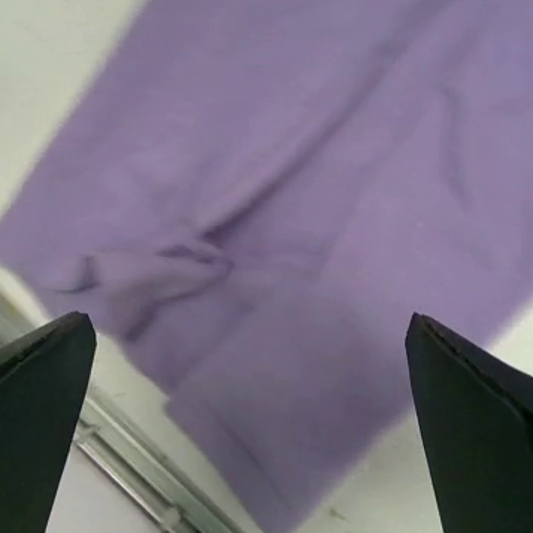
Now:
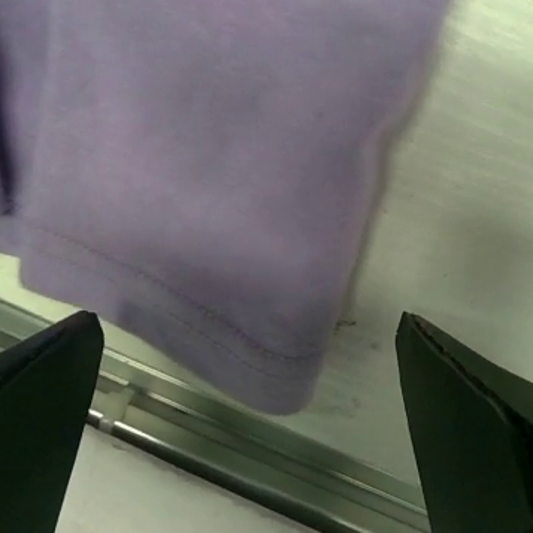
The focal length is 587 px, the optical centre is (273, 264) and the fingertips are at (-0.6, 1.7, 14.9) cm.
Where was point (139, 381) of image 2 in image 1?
[182, 503]
